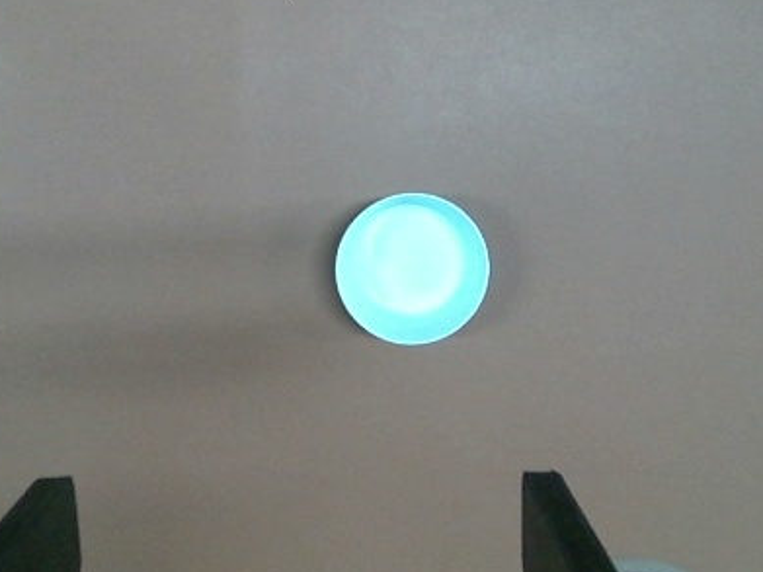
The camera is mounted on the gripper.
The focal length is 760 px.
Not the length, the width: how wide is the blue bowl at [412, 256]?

120 millimetres.

